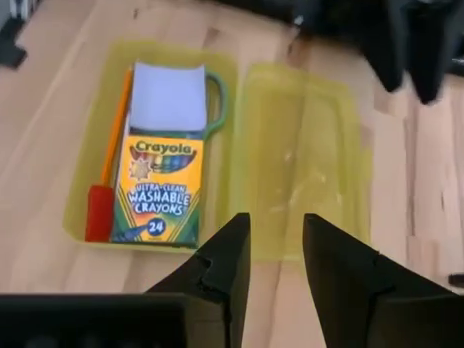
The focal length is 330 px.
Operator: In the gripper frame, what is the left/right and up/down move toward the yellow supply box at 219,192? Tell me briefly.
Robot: Move 4.2 centimetres left and 8.1 centimetres down.
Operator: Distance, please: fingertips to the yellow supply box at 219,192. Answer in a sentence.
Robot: Measured at the fingertips, my distance to the yellow supply box at 219,192 is 22.1 centimetres.
